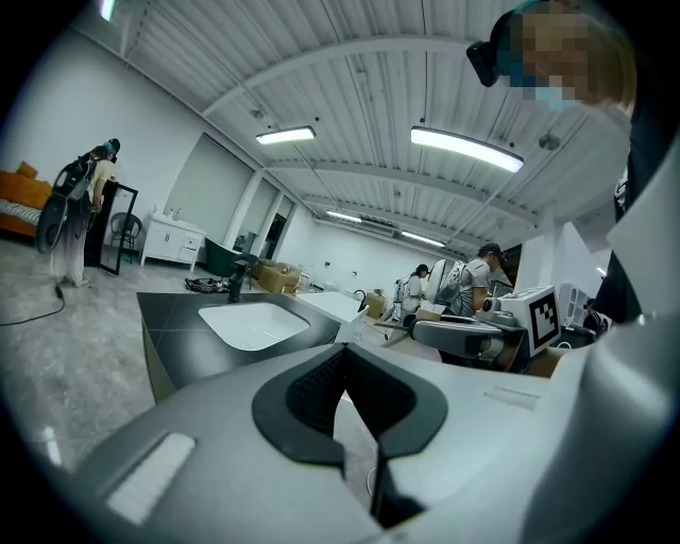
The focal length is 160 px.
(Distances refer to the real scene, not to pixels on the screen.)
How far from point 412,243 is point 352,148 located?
3351 mm

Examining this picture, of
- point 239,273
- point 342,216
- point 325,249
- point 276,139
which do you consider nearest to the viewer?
point 239,273

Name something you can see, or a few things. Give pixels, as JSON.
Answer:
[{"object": "counter", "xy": [180, 329]}]

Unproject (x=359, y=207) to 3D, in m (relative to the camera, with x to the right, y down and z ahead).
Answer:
(0.501, -1.672, 4.226)

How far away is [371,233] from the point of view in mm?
4790

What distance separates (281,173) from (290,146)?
133.0cm

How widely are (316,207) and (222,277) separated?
11.405 ft

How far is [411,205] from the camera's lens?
3.261m

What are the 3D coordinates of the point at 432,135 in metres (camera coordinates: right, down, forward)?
(0.879, -1.279, 1.145)

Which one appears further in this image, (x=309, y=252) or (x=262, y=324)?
(x=309, y=252)

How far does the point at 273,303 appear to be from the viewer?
0.846 metres

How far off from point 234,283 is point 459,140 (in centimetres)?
205.0

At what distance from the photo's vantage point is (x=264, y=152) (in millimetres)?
2941

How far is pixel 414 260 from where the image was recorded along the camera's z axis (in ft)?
15.188

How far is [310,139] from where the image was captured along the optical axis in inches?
87.76

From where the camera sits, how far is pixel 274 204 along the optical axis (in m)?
4.255

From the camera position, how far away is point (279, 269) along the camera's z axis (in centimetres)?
365.6

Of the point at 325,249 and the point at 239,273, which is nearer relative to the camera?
the point at 239,273
